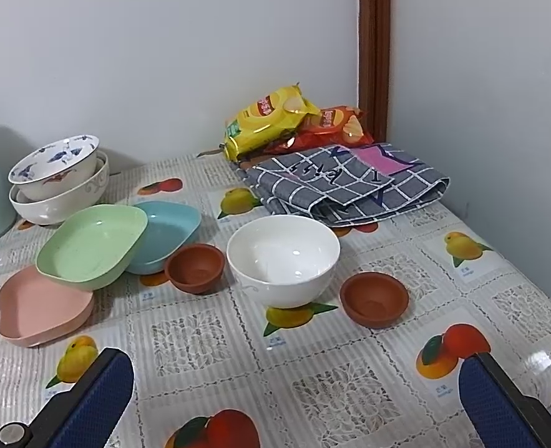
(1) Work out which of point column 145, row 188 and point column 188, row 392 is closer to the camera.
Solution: point column 188, row 392
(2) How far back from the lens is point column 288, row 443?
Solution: approx. 28.5 centimetres
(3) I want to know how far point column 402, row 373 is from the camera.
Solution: approx. 33.3 centimetres
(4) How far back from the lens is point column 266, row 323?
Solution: approx. 40.0 centimetres
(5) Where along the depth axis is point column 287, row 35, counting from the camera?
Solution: approx. 74.3 centimetres
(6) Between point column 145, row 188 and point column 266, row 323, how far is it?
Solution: approx. 39.1 centimetres
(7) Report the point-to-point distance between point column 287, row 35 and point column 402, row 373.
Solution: approx. 68.6 centimetres
